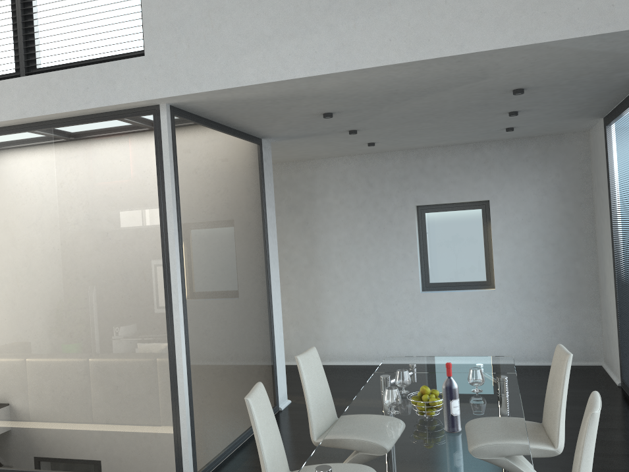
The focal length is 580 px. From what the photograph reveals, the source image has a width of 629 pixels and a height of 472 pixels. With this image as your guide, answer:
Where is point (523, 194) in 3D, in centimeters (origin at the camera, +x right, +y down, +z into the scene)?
(249, -49, 695)

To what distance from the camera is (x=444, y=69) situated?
366 cm

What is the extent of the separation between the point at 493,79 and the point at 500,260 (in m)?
3.49

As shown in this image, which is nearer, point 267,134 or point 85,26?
point 85,26

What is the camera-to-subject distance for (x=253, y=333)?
531 cm

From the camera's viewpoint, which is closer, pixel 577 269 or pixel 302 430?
pixel 302 430

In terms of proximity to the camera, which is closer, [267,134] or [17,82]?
[17,82]

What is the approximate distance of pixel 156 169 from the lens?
411 cm

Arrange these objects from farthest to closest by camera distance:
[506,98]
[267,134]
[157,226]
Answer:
[267,134] → [506,98] → [157,226]

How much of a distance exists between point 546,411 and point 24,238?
12.6ft

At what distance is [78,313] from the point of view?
4.33 m

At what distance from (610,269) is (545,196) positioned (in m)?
1.22

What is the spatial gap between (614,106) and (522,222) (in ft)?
6.47

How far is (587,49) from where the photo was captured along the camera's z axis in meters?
3.42

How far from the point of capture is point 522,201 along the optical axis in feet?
22.8

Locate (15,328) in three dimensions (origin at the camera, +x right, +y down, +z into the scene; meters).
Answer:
(-2.30, 0.71, 4.50)

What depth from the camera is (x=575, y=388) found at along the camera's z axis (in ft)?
19.3

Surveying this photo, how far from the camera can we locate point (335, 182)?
7.61 metres

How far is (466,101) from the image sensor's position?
4644 millimetres

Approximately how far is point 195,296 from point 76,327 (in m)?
0.92

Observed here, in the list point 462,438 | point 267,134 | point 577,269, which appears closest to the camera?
point 462,438

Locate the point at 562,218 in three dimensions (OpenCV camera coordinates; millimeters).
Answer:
(2900, -205, 6833)

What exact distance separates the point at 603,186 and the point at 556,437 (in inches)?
145
